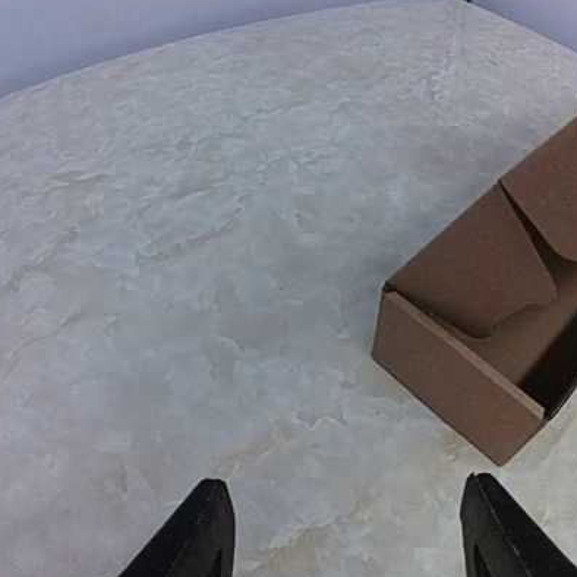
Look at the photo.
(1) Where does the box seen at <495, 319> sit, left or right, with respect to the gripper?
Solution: Pretty sure it's right.
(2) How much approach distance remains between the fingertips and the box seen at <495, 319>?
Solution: Still 4.8 in.
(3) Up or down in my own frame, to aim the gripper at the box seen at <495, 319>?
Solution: Move the gripper down.
